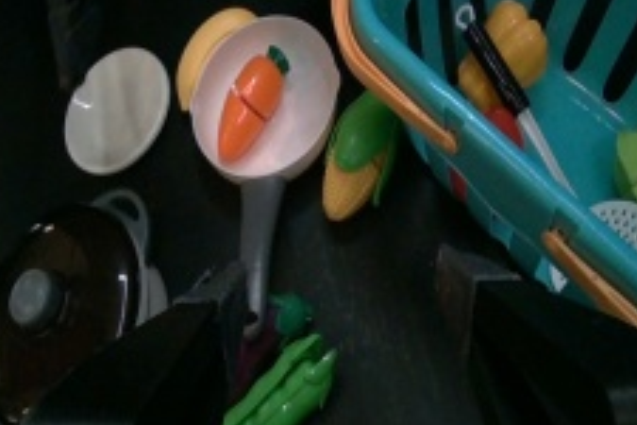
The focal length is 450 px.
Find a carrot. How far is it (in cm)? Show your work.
Location: (253, 89)
Opposite edges: (228, 100), (266, 119)
Size in pixels = sqrt((266 - 228)^2 + (119 - 100)^2) = 42 px
Physical size ≈ 3.2 cm
Distance = focal length * physical size / size in pixels = 450 * 3.2 / 42 = 34.3 cm
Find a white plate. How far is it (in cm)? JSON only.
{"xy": [117, 111], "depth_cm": 40.8}
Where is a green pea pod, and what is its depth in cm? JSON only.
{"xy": [276, 386], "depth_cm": 28.2}
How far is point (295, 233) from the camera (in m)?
0.339
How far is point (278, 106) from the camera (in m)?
0.370
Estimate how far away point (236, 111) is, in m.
0.350
